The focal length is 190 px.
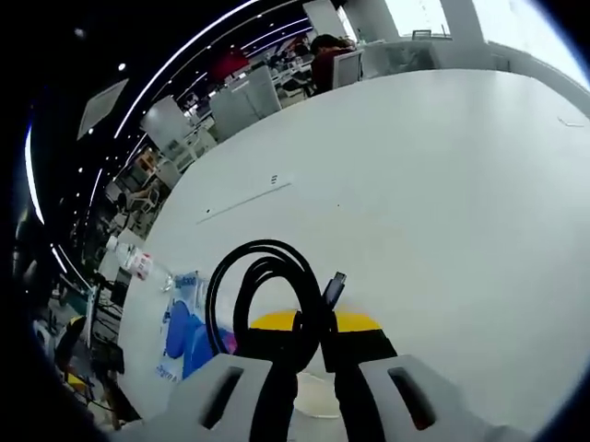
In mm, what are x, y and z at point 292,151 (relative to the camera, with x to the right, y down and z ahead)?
(-48, -182, 453)

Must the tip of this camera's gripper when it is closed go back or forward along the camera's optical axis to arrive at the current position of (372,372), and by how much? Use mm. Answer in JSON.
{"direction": "back", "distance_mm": 76}

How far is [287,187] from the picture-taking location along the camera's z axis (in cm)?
36.3

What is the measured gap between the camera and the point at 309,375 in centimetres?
15.7

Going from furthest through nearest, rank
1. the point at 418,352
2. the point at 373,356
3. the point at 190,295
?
the point at 190,295 > the point at 418,352 > the point at 373,356

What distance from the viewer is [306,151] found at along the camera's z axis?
0.425m

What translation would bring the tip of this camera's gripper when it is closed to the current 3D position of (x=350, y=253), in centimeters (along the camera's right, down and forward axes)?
(3.4, -2.2, 10.0)

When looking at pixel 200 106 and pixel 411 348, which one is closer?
pixel 411 348

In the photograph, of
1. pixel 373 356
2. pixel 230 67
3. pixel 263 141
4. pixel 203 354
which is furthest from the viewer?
pixel 230 67

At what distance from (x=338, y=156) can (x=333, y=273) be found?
23.9 centimetres

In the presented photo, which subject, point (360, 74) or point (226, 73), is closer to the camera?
point (360, 74)

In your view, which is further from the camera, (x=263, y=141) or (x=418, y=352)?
(x=263, y=141)

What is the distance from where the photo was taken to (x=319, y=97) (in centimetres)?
71.5

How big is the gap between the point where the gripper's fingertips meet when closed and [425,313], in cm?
10.6

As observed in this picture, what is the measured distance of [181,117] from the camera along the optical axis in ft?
11.278

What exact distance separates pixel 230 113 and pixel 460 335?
4.029 ft

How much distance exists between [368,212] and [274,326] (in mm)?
202

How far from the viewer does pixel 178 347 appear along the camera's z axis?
0.719 feet

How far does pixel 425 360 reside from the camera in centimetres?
12.4

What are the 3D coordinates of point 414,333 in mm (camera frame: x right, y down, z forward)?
(97, 103, 146)

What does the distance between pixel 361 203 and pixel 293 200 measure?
121 millimetres

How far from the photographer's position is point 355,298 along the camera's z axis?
0.193 meters

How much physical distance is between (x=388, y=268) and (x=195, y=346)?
9.76 inches

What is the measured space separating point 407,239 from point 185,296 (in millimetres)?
366

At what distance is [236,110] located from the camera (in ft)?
2.884

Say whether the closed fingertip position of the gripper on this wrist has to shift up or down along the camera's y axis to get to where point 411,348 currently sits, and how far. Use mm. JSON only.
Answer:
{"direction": "down", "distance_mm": 60}

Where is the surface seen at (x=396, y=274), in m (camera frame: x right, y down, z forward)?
(0.090, 0.052, 0.189)
